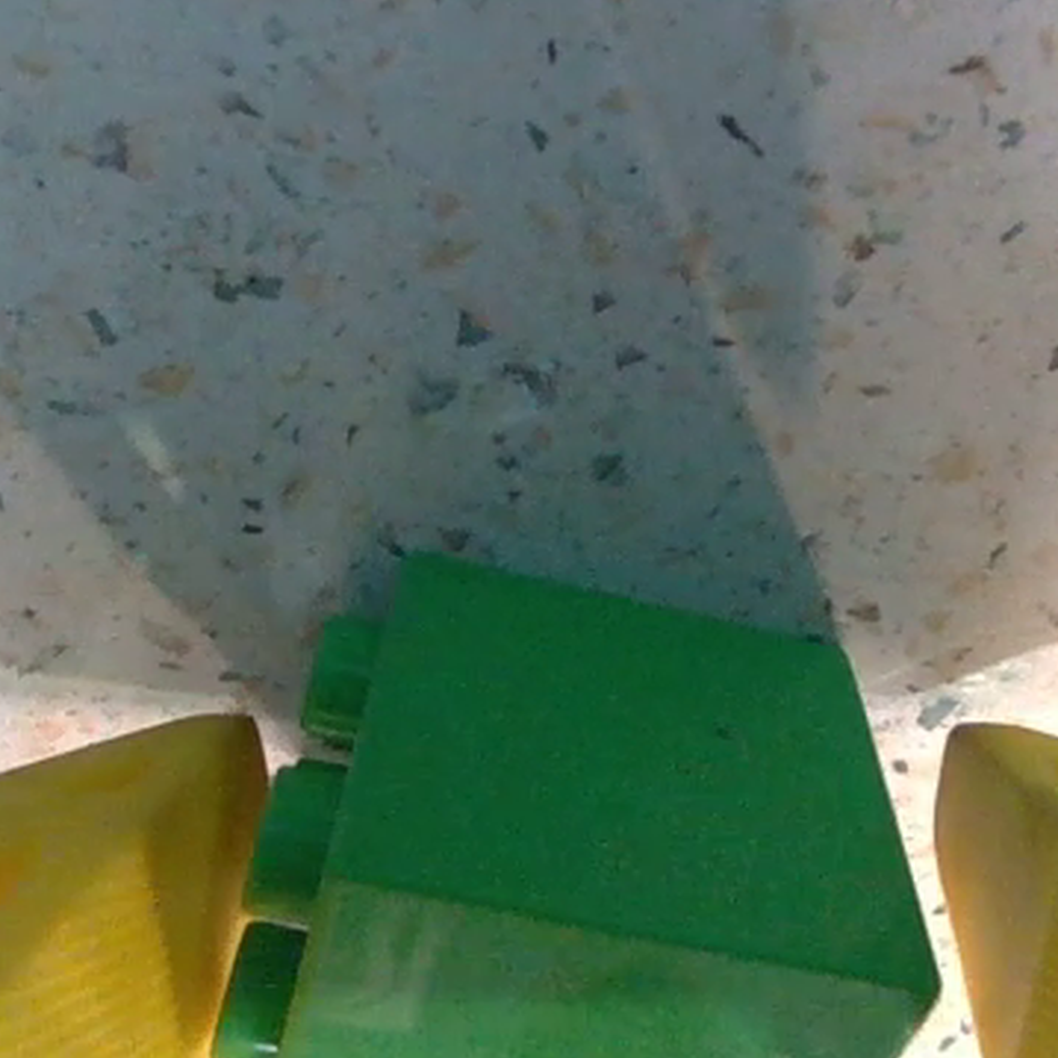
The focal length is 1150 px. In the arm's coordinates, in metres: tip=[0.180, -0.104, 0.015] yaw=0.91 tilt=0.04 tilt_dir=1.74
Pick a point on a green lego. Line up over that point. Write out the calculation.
Green lego: pixel (605, 847)
Going straight down, the gripper lands at: (599, 782)
Offset right in the picture ≈ -0.001 m
Offset up in the picture ≈ 0.011 m (measured parallel to the ground, though from here the point appears below the landing spot)
Picture right, in the arm's axes = (cos(yaw), sin(yaw)) = (cos(0.91), sin(0.91)) = (0.614, 0.790)
Picture up, in the arm's axes = (-sin(yaw), cos(yaw)) = (-0.790, 0.614)
Move = offset right × picture right + offset up × picture up = -0.001 × (0.614, 0.790) + 0.011 × (-0.790, 0.614) = (-0.009, 0.006) m
Target = tip + move = (0.180, -0.104) + (-0.009, 0.006) = (0.171, -0.098) m
Length of the move = √((-0.009)² + 0.006²) = 0.011 m
Lined up before moving (within 0.02 m)? 0.011 < 0.02, so yes
